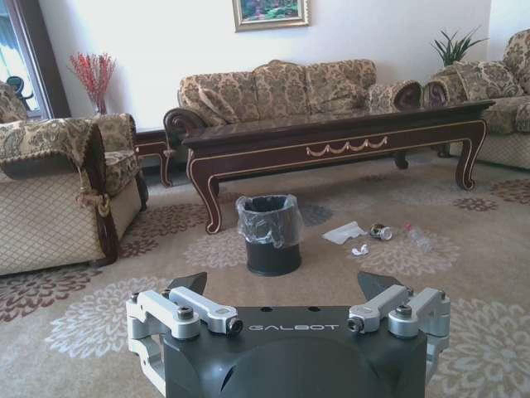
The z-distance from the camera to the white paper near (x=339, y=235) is 1.53 m.
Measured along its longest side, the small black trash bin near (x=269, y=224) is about 0.34 m.
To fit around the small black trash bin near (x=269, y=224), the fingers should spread 0.21 m.
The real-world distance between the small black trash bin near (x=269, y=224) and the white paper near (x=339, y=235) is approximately 0.47 m.
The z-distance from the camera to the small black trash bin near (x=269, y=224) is 1.21 m.
